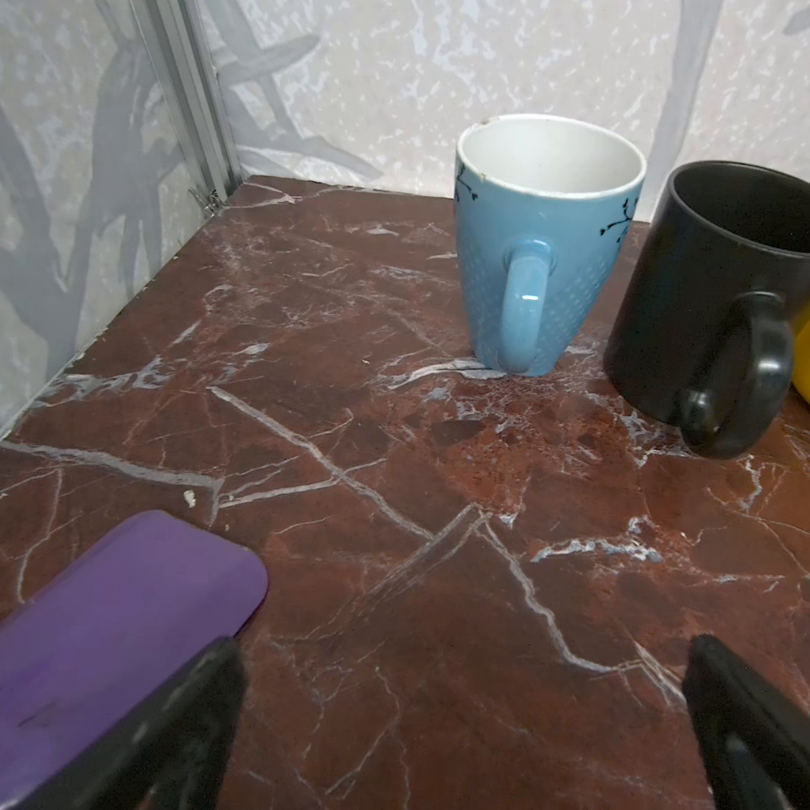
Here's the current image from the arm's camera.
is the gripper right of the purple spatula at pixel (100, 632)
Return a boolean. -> True
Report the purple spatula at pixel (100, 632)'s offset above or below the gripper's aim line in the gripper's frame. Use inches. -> Down 1.5 inches
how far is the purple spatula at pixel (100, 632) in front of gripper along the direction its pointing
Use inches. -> About 1.5 inches
